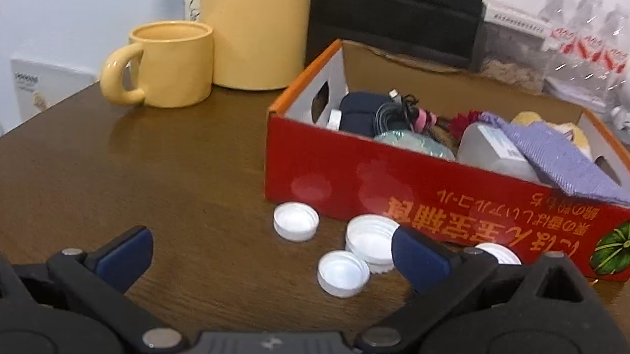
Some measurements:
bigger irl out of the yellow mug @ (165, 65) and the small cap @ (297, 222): the yellow mug
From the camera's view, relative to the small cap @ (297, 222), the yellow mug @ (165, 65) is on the left.
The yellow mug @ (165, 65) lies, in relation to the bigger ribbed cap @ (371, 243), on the left side of it in the image.
